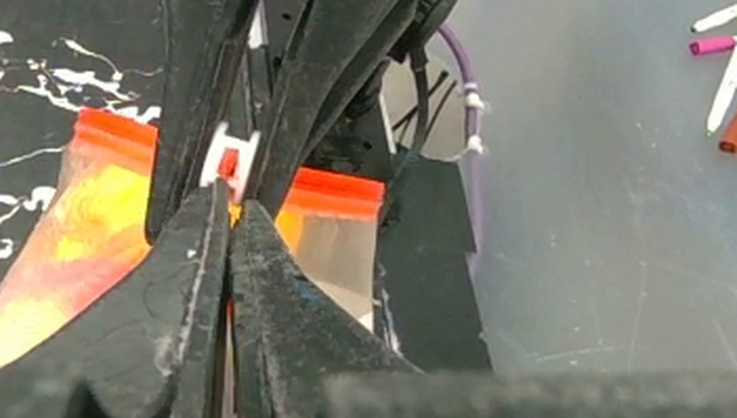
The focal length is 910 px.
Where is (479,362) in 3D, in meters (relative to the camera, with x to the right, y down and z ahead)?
(0.056, 0.080, 0.505)

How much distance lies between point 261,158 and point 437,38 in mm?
486

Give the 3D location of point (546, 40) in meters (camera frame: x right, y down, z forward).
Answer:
(0.129, -0.124, 0.681)

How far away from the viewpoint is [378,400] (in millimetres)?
36

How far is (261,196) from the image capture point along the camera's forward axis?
0.571 feet

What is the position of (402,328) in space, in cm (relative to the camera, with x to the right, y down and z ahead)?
(1.6, 6.2, 49.8)

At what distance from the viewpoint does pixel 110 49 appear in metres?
0.532

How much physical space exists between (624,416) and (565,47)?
674 millimetres

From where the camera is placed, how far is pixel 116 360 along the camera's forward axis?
0.272 ft

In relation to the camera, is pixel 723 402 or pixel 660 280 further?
pixel 660 280

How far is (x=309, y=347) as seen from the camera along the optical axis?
0.089m

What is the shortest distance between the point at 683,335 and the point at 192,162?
0.460 meters

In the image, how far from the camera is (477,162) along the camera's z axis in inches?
23.14

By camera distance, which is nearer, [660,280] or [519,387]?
[519,387]

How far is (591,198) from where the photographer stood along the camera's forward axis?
60.6 cm

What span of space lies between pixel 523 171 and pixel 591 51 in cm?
14.8

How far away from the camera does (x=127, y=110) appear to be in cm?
51.2

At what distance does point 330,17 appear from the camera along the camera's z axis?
16.1 cm

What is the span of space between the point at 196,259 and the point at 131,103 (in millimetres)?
423

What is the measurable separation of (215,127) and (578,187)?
46.4cm
